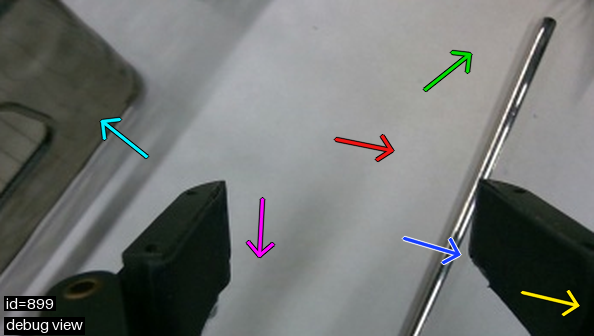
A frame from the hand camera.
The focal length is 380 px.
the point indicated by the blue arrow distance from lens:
16 centimeters
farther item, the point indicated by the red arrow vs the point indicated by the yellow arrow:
the point indicated by the red arrow
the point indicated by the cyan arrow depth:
16 centimeters
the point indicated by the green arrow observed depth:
17 centimeters
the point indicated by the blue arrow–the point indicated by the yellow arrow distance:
10 centimeters
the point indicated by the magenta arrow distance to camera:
16 centimeters
